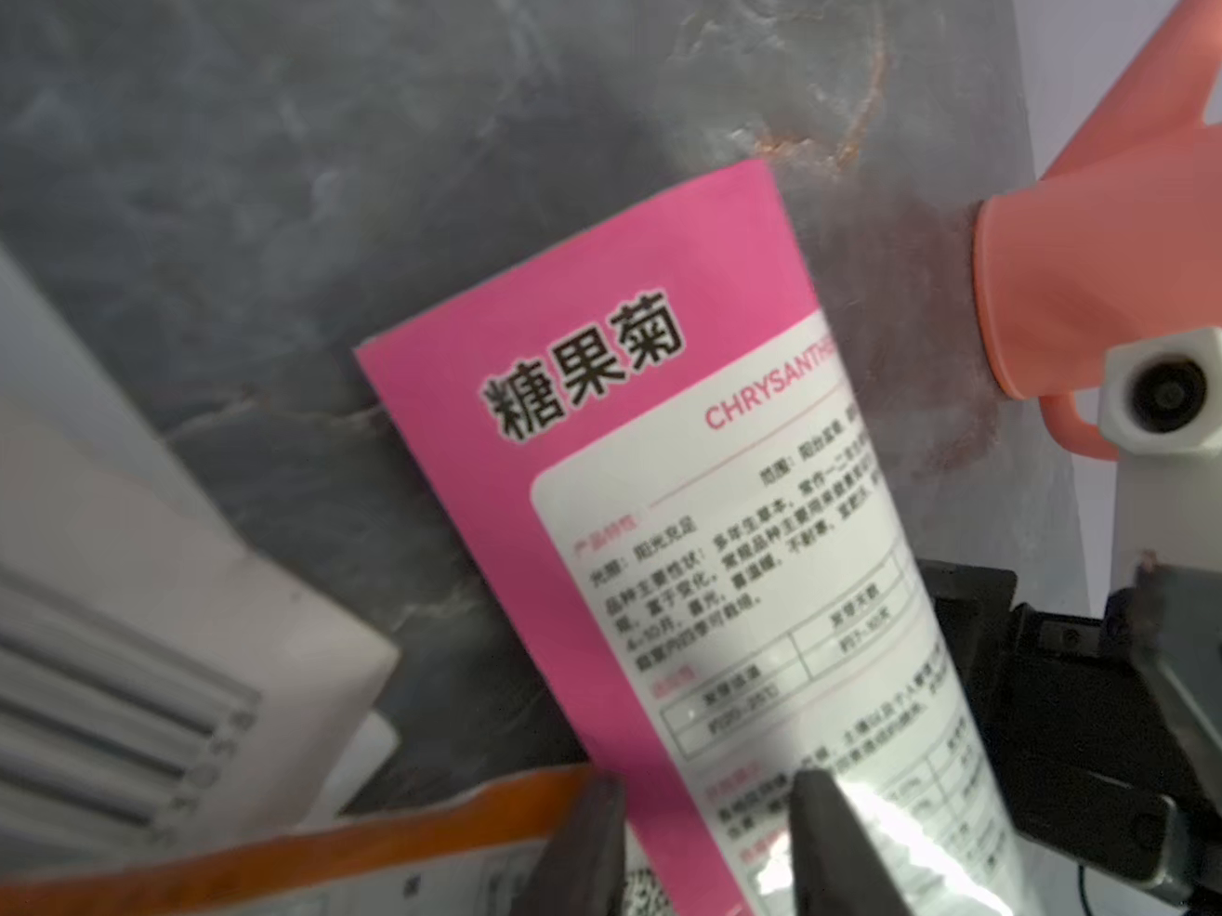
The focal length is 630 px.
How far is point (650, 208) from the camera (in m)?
0.084
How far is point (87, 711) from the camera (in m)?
0.063
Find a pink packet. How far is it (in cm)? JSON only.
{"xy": [623, 410], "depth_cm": 8.6}
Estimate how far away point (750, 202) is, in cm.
8.8
